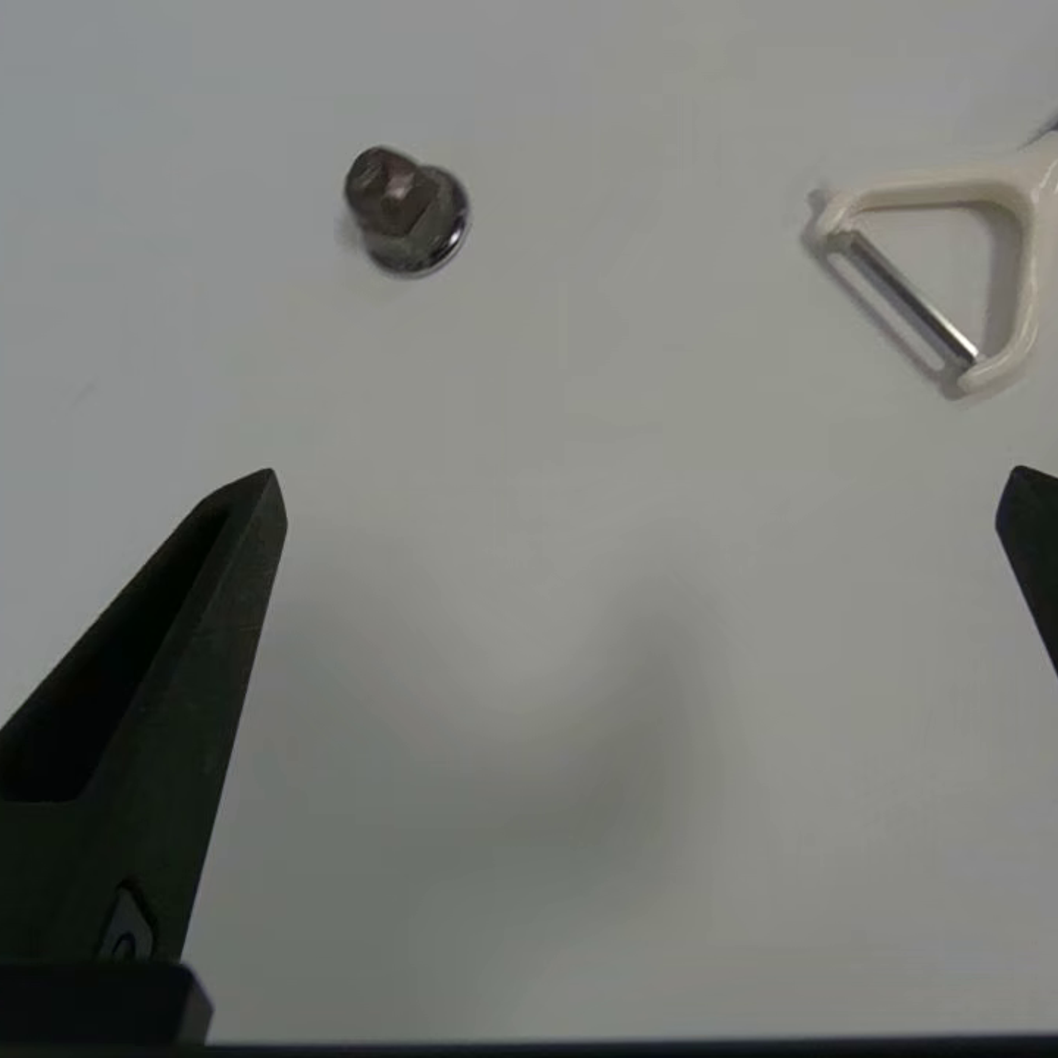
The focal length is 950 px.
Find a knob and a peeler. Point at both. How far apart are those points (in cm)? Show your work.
Knob: pixel (406, 209), depth ≈ 27.2 cm
Peeler: pixel (980, 250), depth ≈ 24.8 cm
Difference across the image ≈ 15.6 cm
Depth difference = 27.2 - 24.8 = 2.4 cm
Straight-line distance = √(difference across the image² + depth difference²) = √(15.6² + 2.4²) = 15.8 cm
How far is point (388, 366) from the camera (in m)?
0.292
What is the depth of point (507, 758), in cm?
26.8
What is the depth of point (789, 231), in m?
0.265
